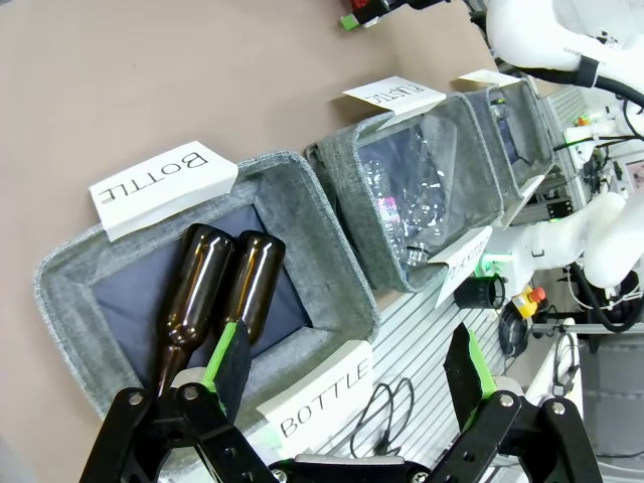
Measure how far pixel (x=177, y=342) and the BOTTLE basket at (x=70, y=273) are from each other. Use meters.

Close to 0.124 meters.

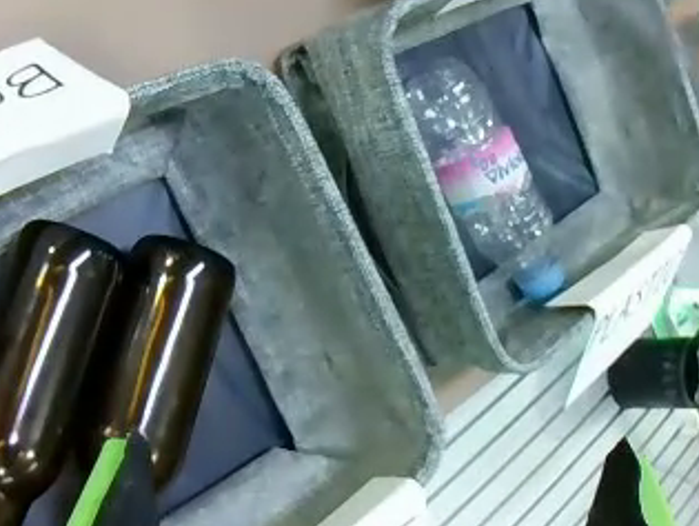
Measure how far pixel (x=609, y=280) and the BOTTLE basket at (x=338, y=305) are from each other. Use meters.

Close to 0.224 meters.

